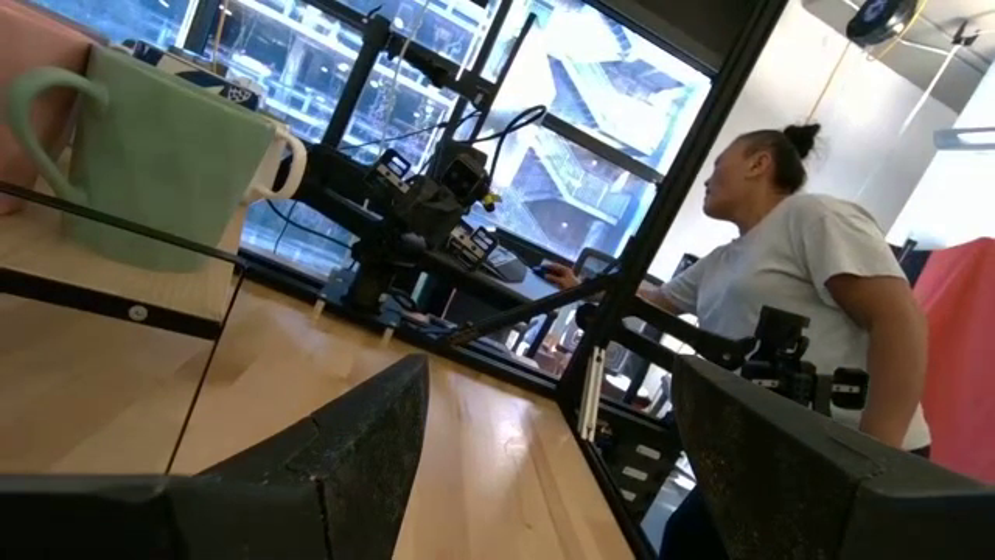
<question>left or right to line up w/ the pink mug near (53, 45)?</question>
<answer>Left!</answer>
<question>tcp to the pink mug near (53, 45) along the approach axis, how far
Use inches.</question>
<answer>6.2 inches along the approach axis.</answer>
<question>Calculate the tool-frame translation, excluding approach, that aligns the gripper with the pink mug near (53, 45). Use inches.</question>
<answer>Move the gripper 8.6 inches left and 3.2 inches up.</answer>
